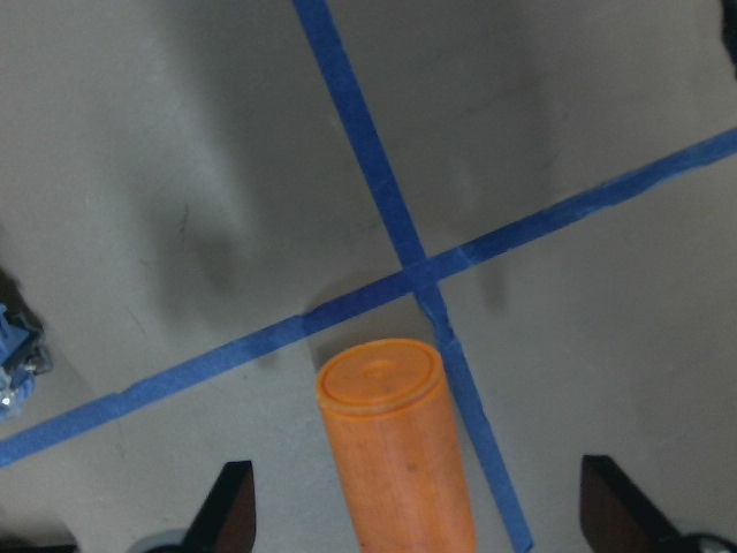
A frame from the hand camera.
Say the depth of the point at x=206, y=340.
(A) 20.0 cm
(B) 61.2 cm
(C) 42.1 cm
(D) 29.0 cm
Answer:
(A)
Say the depth of the point at x=579, y=317.
(A) 15.3 cm
(B) 22.1 cm
(C) 10.5 cm
Answer:
(B)
Say the depth of the point at x=213, y=275.
(A) 35.4 cm
(B) 19.3 cm
(C) 5.7 cm
(D) 10.5 cm
Answer:
(B)
Say the depth of the point at x=402, y=391.
(A) 18.0 cm
(B) 70.0 cm
(C) 35.5 cm
Answer:
(A)
Say the depth of the point at x=630, y=467.
(A) 2.6 cm
(B) 24.9 cm
(C) 5.6 cm
(D) 11.8 cm
Answer:
(B)
Say the depth of the point at x=503, y=131.
(A) 39.1 cm
(B) 78.6 cm
(C) 9.7 cm
(D) 19.4 cm
Answer:
(D)
Compute the depth of the point at x=491, y=328 in camera coordinates.
(A) 10.4 cm
(B) 21.6 cm
Answer:
(B)
how far between the point at x=491, y=328 and the point at x=630, y=467
(A) 10.4 cm
(B) 5.3 cm
Answer:
(A)
